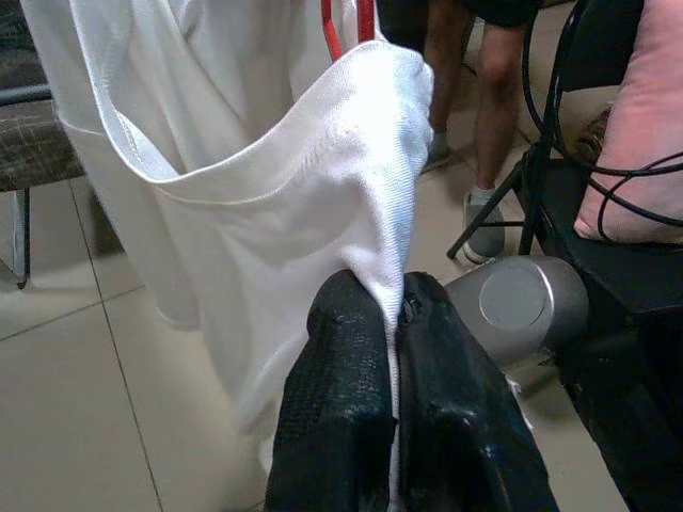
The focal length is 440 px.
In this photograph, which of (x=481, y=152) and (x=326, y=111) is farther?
(x=481, y=152)

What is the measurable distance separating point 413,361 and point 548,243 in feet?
2.692

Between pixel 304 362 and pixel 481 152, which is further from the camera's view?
pixel 481 152

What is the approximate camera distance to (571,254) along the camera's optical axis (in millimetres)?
753

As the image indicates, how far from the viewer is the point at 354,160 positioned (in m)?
0.084

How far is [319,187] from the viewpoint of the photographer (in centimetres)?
9.8

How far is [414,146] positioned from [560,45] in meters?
0.743

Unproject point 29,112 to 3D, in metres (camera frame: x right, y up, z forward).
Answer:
(-0.581, 0.257, 0.790)

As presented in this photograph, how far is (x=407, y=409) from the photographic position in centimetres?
6.3

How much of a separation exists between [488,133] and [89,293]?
1062 millimetres

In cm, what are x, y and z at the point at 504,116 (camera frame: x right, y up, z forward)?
(38.8, 33.9, 107.5)

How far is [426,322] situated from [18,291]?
1243 mm

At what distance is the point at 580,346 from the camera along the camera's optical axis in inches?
13.02

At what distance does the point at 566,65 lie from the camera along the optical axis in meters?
0.690

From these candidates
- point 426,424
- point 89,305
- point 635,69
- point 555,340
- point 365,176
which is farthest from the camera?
point 89,305

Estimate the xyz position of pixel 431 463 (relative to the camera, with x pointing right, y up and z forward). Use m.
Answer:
(0.012, -0.030, 0.061)

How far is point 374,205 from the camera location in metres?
0.080

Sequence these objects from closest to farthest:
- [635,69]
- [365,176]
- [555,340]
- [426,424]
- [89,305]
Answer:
1. [426,424]
2. [365,176]
3. [555,340]
4. [635,69]
5. [89,305]

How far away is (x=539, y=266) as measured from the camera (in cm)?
34.7

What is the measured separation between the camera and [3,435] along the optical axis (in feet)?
2.815

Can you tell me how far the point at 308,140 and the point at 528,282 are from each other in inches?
11.48

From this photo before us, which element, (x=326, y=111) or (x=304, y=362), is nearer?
(x=304, y=362)

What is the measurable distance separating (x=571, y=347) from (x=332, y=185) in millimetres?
314
